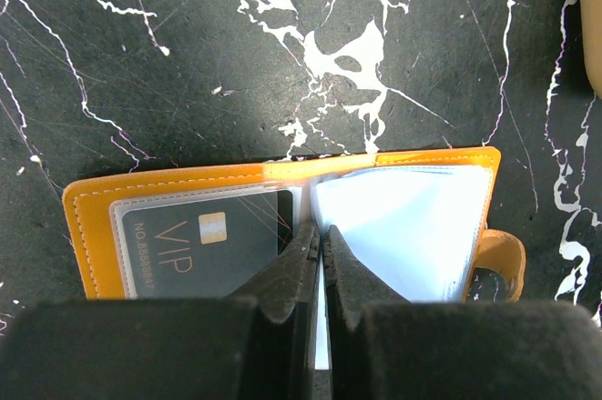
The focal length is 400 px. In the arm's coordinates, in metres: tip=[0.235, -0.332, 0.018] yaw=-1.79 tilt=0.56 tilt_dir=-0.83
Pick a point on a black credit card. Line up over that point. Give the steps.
Black credit card: at (203, 243)
Where the gripper would land: (316, 227)
Error right in the picture ≈ -0.042 m
Error up in the picture ≈ 0.004 m
Picture right, in the arm's axes = (cos(yaw), sin(yaw)) = (cos(-1.79), sin(-1.79)) = (-0.217, -0.976)
Picture up, in the arm's axes = (-sin(yaw), cos(yaw)) = (0.976, -0.217)
Move = error right × picture right + error up × picture up = -0.042 × (-0.217, -0.976) + 0.004 × (0.976, -0.217) = (0.013, 0.040) m
New position = tip + move = (0.235, -0.332) + (0.013, 0.040) = (0.248, -0.292) m
Length of the move = √(0.013² + 0.040²) = 0.042 m
Lined up already (within 0.02 m)? 0.042 ≥ 0.02, so no
